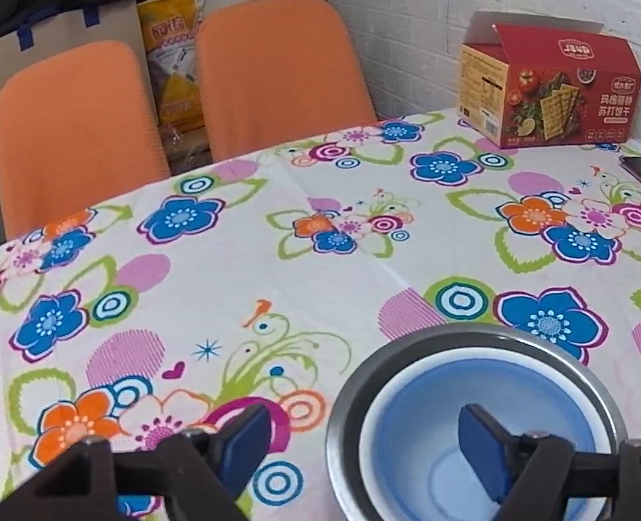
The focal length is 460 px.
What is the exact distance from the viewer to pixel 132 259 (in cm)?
39.4

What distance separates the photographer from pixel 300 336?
0.303 metres

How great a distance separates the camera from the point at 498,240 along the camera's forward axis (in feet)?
1.215

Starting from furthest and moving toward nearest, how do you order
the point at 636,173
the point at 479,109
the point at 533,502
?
1. the point at 479,109
2. the point at 636,173
3. the point at 533,502

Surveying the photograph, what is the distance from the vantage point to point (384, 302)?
32.2cm

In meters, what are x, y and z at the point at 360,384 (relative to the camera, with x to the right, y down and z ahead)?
(0.019, 0.060, 0.214)

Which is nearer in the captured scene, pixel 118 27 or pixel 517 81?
pixel 517 81

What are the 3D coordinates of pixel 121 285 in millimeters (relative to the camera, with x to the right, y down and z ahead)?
(-171, 18, 365)

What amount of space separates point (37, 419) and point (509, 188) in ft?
1.540

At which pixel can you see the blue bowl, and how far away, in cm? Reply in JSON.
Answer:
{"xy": [422, 446], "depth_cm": 21.4}

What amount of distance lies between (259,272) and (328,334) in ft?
0.295

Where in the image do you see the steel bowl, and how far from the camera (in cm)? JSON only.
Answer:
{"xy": [355, 403], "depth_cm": 20.6}

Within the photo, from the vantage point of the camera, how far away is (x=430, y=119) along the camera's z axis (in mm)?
597

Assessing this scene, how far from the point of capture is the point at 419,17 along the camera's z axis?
0.924m

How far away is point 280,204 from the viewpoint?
0.442 meters

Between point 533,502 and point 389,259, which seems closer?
point 533,502

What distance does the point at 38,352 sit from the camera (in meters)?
0.311

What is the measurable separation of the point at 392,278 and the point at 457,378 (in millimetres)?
136

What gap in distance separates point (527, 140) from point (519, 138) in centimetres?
1.3
